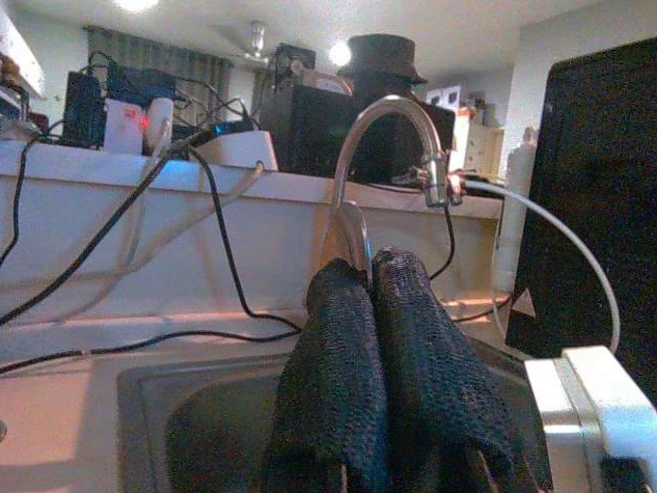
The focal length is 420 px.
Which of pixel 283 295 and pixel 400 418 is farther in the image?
pixel 283 295

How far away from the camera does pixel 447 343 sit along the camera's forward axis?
0.221 feet

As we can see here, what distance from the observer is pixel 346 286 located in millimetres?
79

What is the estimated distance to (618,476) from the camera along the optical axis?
0.101 metres

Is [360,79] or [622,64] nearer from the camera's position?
[622,64]

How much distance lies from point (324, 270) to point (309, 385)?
0.035m

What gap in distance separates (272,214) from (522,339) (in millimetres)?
420

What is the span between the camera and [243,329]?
0.552 metres

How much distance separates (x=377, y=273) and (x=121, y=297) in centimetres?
47.2

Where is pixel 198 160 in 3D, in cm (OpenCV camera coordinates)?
(-14.8, -9.8, 47.9)

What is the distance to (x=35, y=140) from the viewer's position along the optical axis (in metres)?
0.411

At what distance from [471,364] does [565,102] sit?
0.633 metres

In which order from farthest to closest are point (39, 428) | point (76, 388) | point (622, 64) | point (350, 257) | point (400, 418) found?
point (622, 64) > point (76, 388) > point (39, 428) > point (350, 257) > point (400, 418)

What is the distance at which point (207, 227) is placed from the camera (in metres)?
0.507

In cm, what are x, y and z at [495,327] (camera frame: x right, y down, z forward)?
(29.0, 14.1, 72.3)

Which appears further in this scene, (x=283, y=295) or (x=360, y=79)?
(x=360, y=79)

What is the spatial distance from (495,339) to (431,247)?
0.180 metres

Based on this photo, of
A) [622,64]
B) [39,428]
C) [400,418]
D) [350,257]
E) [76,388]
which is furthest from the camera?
[622,64]

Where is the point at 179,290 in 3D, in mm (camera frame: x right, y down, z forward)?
(-183, 54, 515)

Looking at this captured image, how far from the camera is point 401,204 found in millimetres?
642

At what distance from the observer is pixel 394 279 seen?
0.276ft

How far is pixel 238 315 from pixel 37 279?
22.4 centimetres

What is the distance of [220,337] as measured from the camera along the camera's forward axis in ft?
1.775
